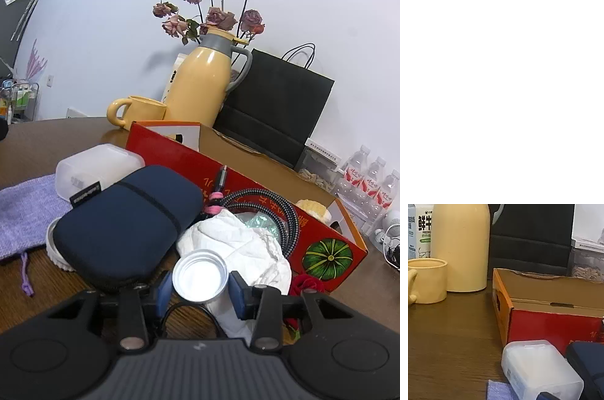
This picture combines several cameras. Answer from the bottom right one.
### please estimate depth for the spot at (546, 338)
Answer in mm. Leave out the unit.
327

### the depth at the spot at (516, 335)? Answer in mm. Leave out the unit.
321

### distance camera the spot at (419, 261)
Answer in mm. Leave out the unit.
522

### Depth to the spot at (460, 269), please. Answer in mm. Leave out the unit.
543

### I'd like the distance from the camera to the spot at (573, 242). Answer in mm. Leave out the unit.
658

